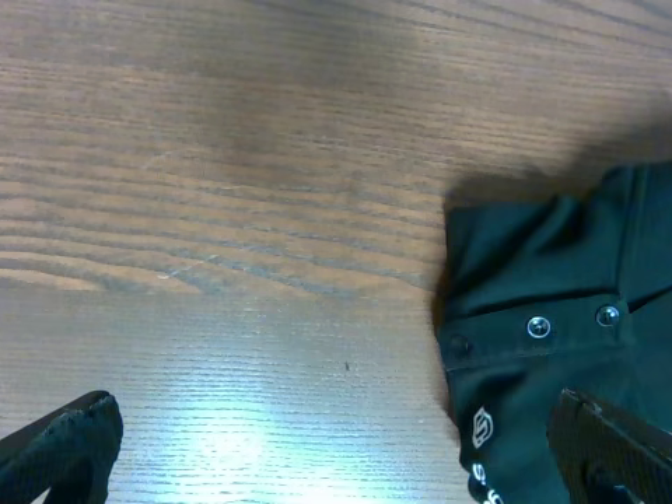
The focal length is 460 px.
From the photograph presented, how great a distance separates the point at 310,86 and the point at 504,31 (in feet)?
0.49

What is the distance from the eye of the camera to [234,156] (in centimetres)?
29.7

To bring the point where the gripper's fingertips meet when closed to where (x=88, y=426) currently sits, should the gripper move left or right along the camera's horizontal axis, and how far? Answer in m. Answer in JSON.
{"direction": "left", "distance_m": 0.045}

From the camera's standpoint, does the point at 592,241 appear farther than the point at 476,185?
No

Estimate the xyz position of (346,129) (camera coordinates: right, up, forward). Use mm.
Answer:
(7, 83, 308)

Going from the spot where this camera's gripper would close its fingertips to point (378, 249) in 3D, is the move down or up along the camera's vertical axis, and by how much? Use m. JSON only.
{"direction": "up", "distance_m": 0.035}

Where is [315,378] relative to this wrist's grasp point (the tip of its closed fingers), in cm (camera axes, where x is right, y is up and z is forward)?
(-1.3, -4.9, 20.4)

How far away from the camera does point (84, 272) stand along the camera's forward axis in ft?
0.93

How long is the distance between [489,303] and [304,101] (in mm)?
178

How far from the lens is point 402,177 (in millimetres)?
312

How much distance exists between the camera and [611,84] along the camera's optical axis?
336mm

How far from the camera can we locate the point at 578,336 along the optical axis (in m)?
0.27

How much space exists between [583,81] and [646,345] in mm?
192

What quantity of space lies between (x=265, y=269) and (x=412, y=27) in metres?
0.20

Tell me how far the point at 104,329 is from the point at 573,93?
36.3cm

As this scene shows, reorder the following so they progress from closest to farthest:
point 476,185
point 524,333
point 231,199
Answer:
point 524,333
point 231,199
point 476,185

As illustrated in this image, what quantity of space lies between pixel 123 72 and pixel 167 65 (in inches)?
1.08

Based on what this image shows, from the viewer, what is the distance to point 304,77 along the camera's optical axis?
0.31 meters

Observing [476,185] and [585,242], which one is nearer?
[585,242]

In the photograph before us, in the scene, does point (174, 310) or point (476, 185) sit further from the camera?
point (476, 185)

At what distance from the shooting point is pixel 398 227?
1.017 ft

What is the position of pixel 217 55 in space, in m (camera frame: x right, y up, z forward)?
(-0.078, 0.130, 0.298)

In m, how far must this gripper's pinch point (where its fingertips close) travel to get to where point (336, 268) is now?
0.21

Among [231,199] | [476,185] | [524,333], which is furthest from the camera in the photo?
[476,185]

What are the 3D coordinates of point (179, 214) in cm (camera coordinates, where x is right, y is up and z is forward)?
(-10.0, 2.4, 29.1)

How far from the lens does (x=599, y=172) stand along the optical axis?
0.33 meters

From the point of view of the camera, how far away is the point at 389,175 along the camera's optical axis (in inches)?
12.23
